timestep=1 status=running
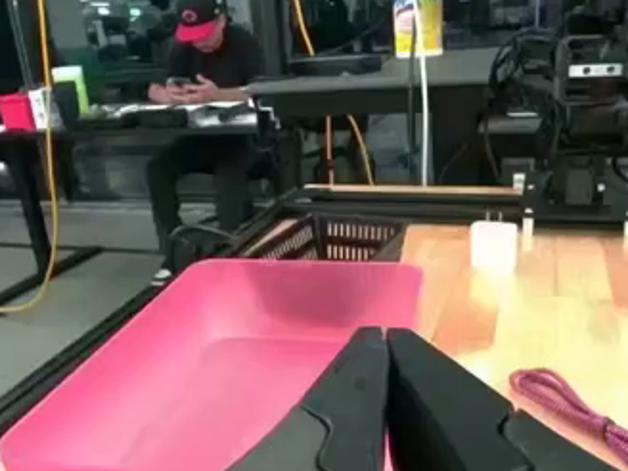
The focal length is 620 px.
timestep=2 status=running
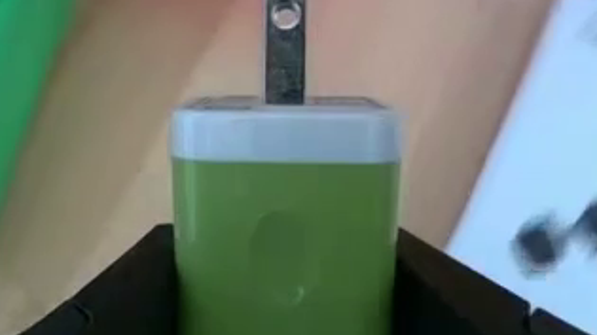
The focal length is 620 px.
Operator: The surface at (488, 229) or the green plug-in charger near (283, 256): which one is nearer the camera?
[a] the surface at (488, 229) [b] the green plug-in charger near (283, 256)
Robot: b
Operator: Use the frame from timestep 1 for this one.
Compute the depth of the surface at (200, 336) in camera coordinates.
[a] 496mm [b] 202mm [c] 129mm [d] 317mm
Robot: a
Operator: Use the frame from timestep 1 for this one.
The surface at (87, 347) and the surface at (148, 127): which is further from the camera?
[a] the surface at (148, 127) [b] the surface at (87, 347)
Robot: a
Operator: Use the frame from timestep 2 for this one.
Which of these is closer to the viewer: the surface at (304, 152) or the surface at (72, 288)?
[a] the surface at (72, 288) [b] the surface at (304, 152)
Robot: b
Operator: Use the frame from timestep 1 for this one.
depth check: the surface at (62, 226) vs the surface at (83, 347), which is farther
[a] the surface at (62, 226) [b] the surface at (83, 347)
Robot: a
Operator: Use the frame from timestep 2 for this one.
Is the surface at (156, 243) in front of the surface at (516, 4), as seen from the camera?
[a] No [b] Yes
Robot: b
